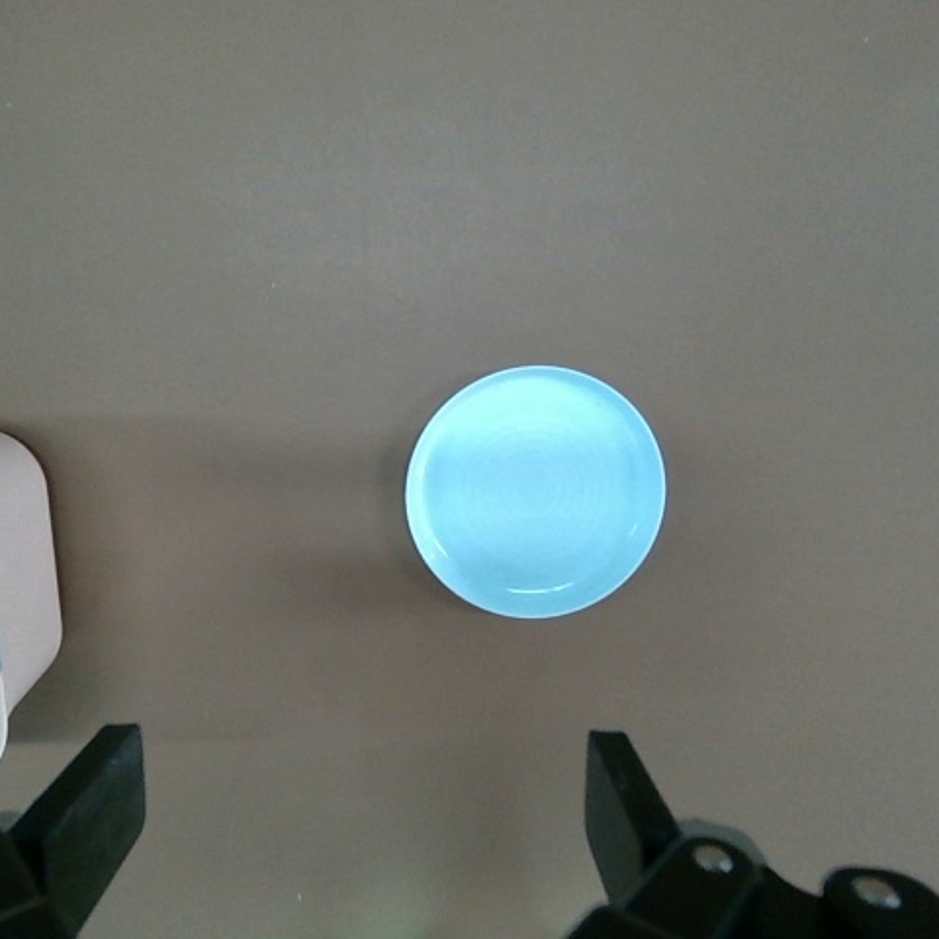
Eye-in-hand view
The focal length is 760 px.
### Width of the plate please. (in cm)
~18.3 cm.

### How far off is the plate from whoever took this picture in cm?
~54.8 cm.

